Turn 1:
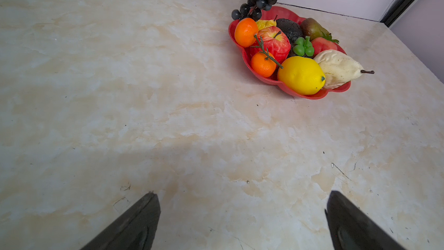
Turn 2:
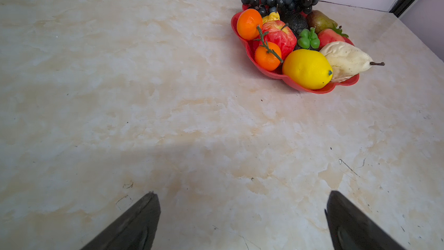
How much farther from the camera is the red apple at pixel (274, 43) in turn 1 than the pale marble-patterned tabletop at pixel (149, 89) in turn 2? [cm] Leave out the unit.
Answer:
4.5
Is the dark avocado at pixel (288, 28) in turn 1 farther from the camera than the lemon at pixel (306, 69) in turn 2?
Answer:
Yep.
